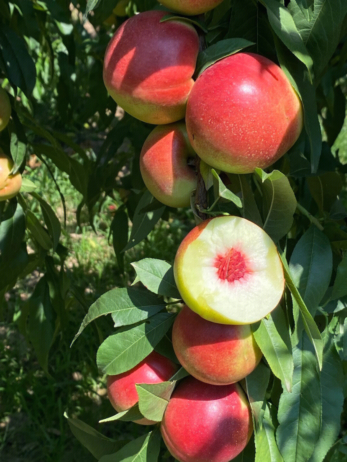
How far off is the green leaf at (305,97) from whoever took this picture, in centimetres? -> 51.7
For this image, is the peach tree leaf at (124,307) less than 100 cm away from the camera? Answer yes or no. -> yes
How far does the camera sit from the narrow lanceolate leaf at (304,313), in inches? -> 19.5
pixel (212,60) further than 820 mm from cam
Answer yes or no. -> no
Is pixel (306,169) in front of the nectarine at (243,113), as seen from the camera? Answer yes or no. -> no
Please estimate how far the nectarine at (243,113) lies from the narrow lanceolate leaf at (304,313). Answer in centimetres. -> 13.3
